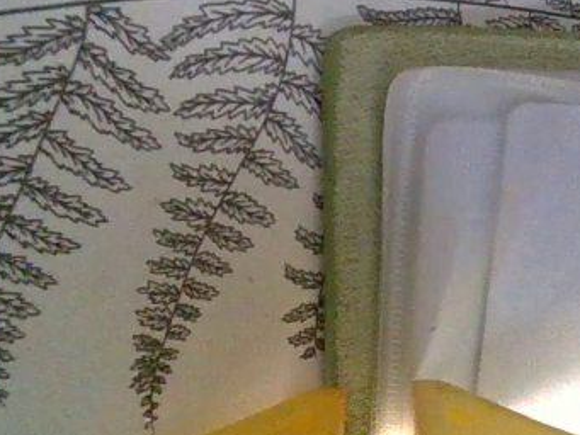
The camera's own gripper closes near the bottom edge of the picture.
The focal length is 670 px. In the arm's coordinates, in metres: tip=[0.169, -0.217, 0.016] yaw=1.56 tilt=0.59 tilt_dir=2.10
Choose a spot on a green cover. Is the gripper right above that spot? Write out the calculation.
Green cover: at (366, 56)
Spot straight below the gripper: (379, 418)
Gap right in the picture ≈ 0.000 m
Gap up in the picture ≈ 0.050 m
Picture right, in the arm's axes = (cos(yaw), sin(yaw)) = (cos(1.56), sin(1.56)) = (0.011, 1.000)
Picture up, in the arm's axes = (-sin(yaw), cos(yaw)) = (-1.000, 0.011)
Move = gap right × picture right + gap up × picture up = 0.000 × (0.011, 1.000) + 0.050 × (-1.000, 0.011) = (-0.050, 0.001) m
New position = tip + move = (0.169, -0.217) + (-0.050, 0.001) = (0.119, -0.216) m
Length of the move = √((-0.050)² + 0.001²) = 0.050 m
Lined up (within 0.02 m)? 0.050 ≥ 0.02, so no
